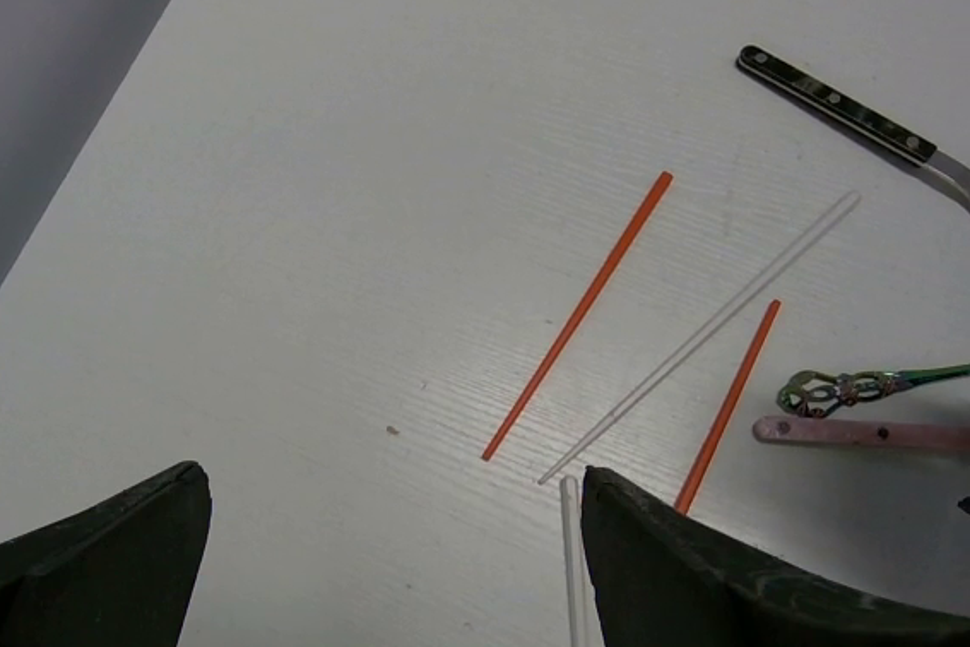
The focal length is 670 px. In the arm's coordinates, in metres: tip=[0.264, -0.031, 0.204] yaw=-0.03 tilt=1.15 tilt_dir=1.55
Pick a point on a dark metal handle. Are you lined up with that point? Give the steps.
Dark metal handle: at (762, 64)
Where the gripper would land if it went straight down: (424, 540)
Gap right in the picture ≈ 0.192 m
Gap up in the picture ≈ 0.262 m
Picture right, in the arm's axes = (cos(yaw), sin(yaw)) = (cos(-0.03), sin(-0.03)) = (1.000, -0.030)
Picture up, in the arm's axes = (-sin(yaw), cos(yaw)) = (0.030, 1.000)
Move = gap right * picture right + gap up * picture up = 0.192 * (1.000, -0.030) + 0.262 * (0.030, 1.000) = (0.200, 0.256) m
Goal = tip + move = (0.264, -0.031) + (0.200, 0.256) = (0.464, 0.225) m
Length of the move = sqrt(0.200^2 + 0.256^2) = 0.325 m
Lined up (within 0.02 m)? 0.325 >= 0.02, so no
